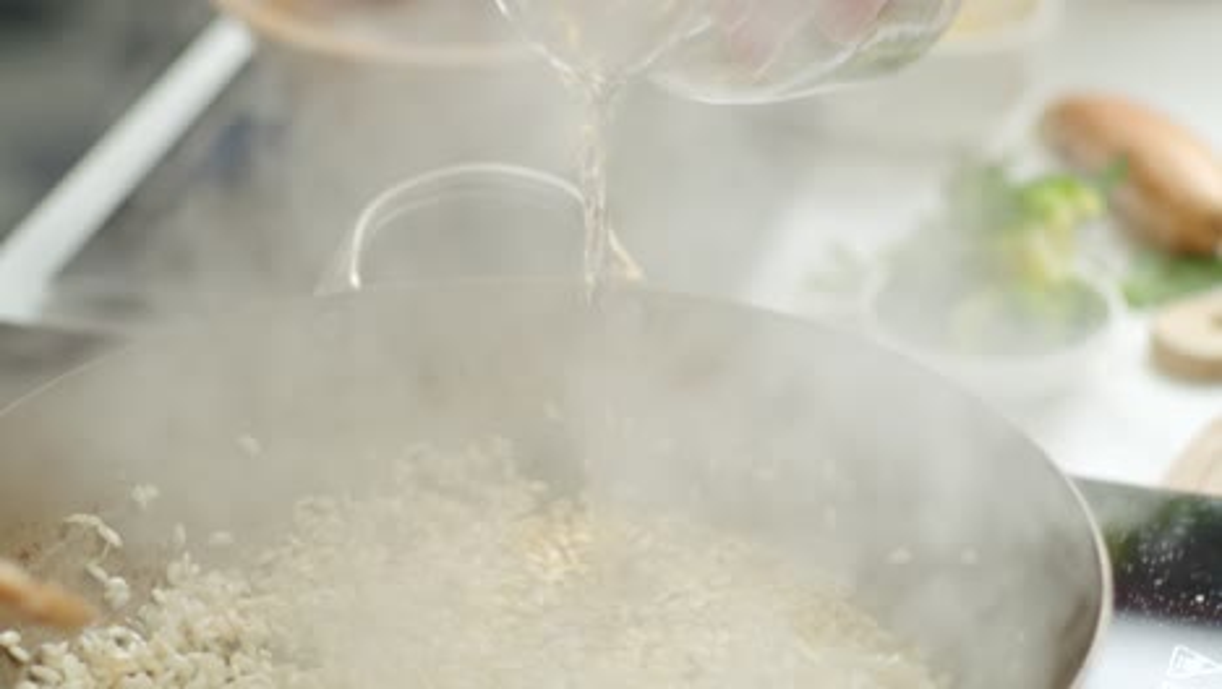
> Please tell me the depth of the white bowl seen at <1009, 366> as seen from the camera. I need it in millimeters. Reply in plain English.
The distance between the lens and the white bowl seen at <1009, 366> is 1139 mm.
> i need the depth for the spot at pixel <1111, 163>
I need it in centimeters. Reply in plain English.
Measured from the camera, the spot at pixel <1111, 163> is 127.7 cm away.
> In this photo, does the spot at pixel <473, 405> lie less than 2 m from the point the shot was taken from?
yep
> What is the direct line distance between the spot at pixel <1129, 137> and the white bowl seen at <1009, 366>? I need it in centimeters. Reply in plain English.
From the spot at pixel <1129, 137> to the white bowl seen at <1009, 366> it is 20.5 cm.
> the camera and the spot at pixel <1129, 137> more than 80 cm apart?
yep
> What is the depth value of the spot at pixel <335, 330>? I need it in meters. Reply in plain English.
The spot at pixel <335, 330> is at a depth of 1.003 m.
